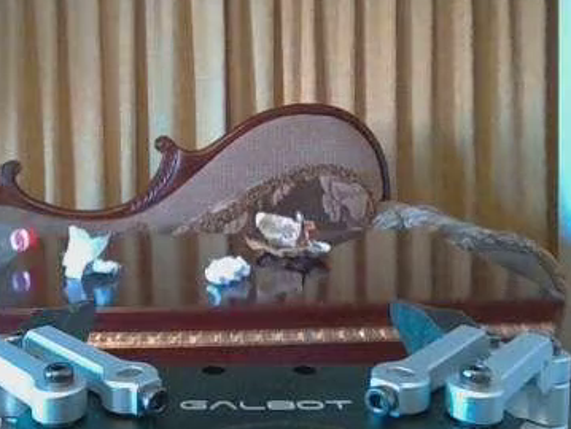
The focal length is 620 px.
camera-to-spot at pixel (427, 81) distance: 2.88 m.
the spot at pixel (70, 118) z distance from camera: 2.66 m.
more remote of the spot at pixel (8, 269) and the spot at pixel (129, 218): The spot at pixel (129, 218).
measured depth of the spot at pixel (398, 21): 2.84 m.
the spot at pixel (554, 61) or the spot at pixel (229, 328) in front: The spot at pixel (229, 328).
